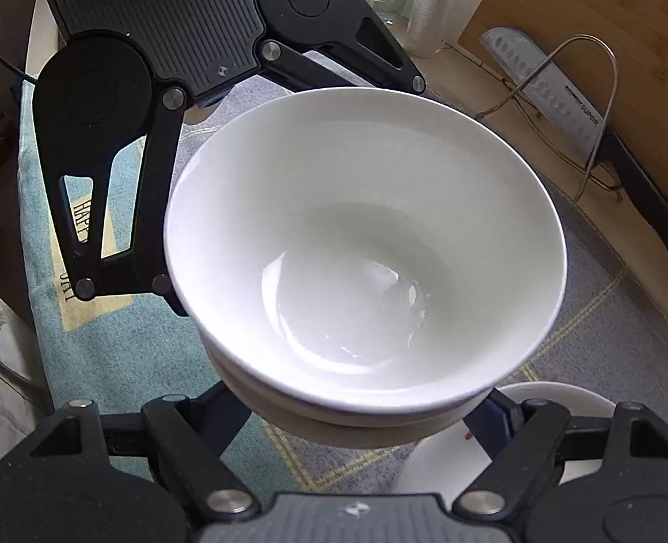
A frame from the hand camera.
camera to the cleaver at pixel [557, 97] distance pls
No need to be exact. Approx. 335 mm.
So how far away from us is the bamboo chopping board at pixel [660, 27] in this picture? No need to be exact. Approx. 243 mm.
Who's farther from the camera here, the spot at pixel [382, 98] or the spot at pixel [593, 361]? The spot at pixel [593, 361].
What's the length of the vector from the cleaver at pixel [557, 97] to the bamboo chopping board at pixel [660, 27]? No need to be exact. Approx. 128 mm.
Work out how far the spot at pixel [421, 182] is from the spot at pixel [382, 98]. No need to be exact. Approx. 32 mm.
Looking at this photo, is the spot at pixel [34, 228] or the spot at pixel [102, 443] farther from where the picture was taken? The spot at pixel [34, 228].
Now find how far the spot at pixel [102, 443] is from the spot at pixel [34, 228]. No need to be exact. Approx. 290 mm.
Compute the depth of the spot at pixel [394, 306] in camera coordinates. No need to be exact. Approx. 138 mm.
